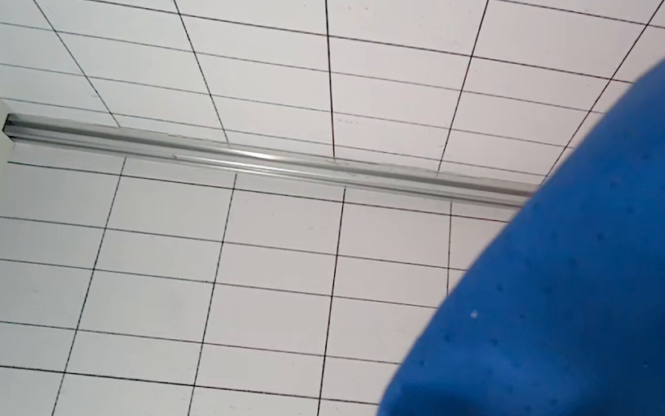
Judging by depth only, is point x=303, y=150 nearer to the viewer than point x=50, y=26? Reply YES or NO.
NO.
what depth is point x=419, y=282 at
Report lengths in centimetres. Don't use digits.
Seventy-nine centimetres.
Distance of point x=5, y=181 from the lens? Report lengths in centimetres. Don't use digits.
Eighty-nine centimetres.
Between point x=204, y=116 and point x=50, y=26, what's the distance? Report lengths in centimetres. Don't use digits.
Twenty centimetres.
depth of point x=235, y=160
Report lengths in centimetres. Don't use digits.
Eighty-seven centimetres.
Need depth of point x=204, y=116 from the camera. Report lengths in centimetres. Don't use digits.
Eighty-one centimetres.
